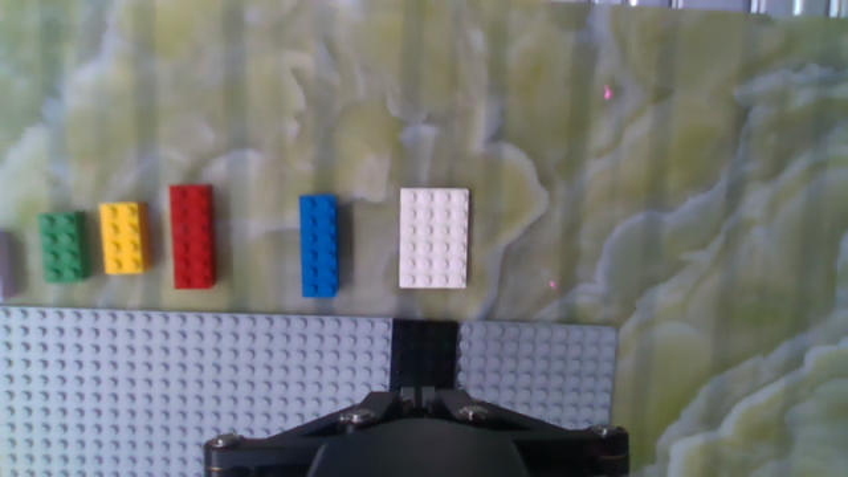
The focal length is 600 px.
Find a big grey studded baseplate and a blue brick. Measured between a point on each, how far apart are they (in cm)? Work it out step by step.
Big grey studded baseplate: at (130, 383), depth: about 26.4 cm
Blue brick: at (319, 243), depth: about 25.3 cm
Gap in the image plane: about 10.5 cm
Depth gap = 26.4 - 25.3 = 1.1 cm
Straight-line distance = sqrt(gap in the image plane^2 + depth gap^2) = sqrt(10.5^2 + 1.1^2) = 10.6 cm
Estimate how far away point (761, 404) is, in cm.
28.0
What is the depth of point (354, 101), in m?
0.254
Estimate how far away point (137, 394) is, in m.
0.267
